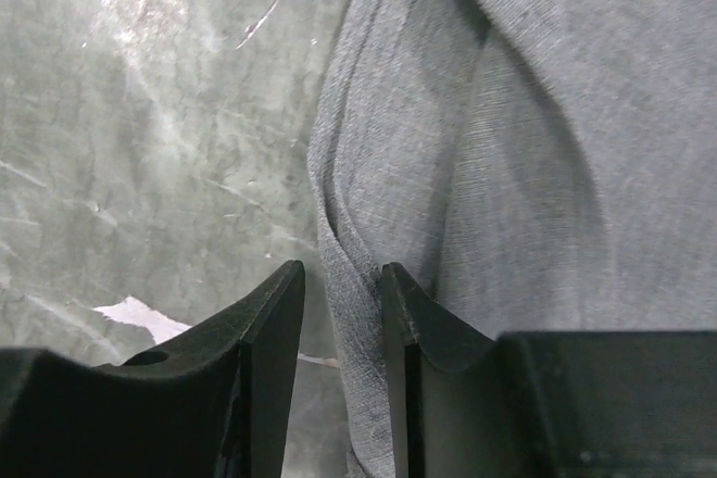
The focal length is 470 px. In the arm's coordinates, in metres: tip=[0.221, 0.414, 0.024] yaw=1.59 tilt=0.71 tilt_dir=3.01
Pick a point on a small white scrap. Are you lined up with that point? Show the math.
Small white scrap: pixel (136, 313)
Going straight down, the gripper lands at: (341, 270)
Offset right in the image ≈ -0.068 m
Offset up in the image ≈ -0.015 m
Image right, in the arm's axes = (cos(yaw), sin(yaw)) = (cos(1.59), sin(1.59)) = (-0.019, 1.000)
Image up, in the arm's axes = (-sin(yaw), cos(yaw)) = (-1.000, -0.019)
Move = offset right × image right + offset up × image up = -0.068 × (-0.019, 1.000) + (-0.015) × (-1.000, -0.019) = (0.016, -0.068) m
Target = tip + move = (0.221, 0.414) + (0.016, -0.068) = (0.237, 0.346) m
Length of the move = √(0.016² + (-0.068)²) = 0.070 m
Lined up (within 0.02 m)? 0.070 ≥ 0.02, so no
